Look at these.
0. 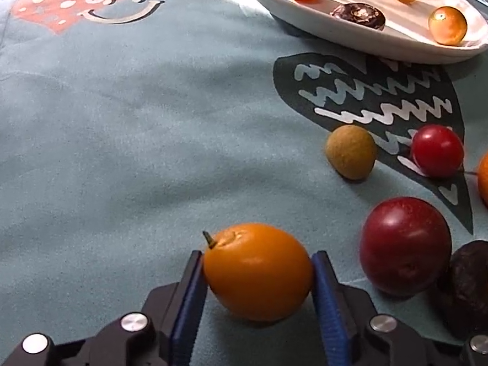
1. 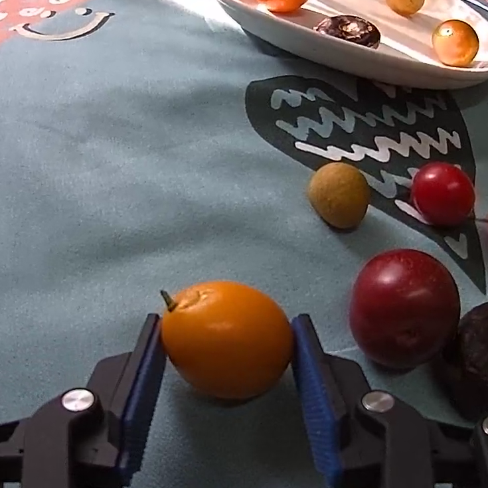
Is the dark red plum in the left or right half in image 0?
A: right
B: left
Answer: A
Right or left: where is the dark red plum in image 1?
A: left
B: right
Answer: B
